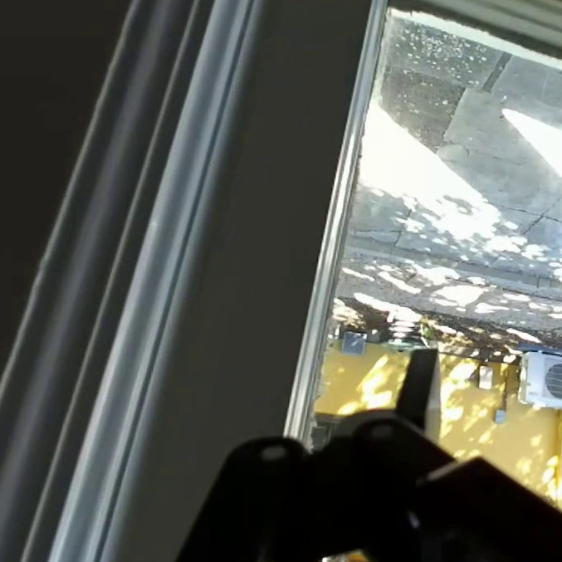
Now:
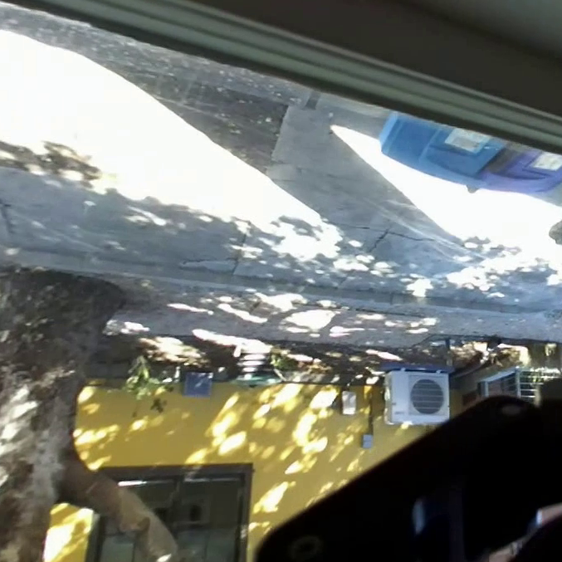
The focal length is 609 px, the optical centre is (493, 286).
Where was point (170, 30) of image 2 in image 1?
[548, 41]
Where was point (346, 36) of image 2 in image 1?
out of view
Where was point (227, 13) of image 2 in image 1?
out of view
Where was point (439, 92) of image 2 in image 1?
out of view
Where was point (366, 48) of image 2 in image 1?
out of view
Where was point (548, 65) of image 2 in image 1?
out of view
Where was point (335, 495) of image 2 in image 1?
on the gripper
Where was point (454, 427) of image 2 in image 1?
on the gripper
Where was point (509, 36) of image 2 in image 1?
out of view
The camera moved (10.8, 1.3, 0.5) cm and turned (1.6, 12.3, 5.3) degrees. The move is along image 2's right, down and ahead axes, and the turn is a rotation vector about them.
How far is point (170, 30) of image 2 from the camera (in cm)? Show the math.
Same point in image 1: (548, 41)
Lens distortion: small
Corrected for the turn = (548, 41) rotated by (-1.6, -12.3, -5.3) degrees = (395, 61)
Parallax in x = 395 - 170 = 225 px
Pixels from centre = 395 - 493 = -98 px
Depth = (focal length * move right - pixels from centre * move ahead) / parallax = (609 * 10.8 - (-98) * 0.5) / 225 = (6577.2 - (-49)) / 225 = 6626.2 / 225 = 29.4 cm
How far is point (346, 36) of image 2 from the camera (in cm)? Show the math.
Same point in image 1: out of view, so can't triangulate
Depth ≈ 32.4 cm
